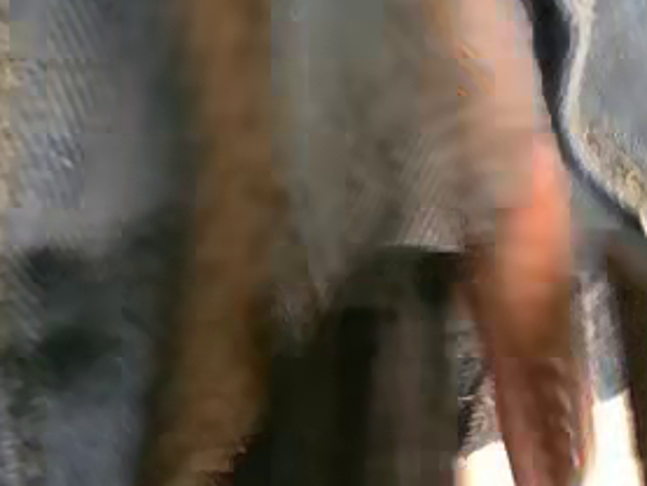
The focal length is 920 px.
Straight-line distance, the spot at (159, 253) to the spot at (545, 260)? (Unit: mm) 42 millimetres.
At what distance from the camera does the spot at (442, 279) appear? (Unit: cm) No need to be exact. 9 centimetres.
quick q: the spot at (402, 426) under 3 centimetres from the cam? Nope.
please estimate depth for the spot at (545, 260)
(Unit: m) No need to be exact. 0.09 metres.
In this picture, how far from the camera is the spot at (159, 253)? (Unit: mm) 105 millimetres.
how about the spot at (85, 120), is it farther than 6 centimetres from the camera Yep.
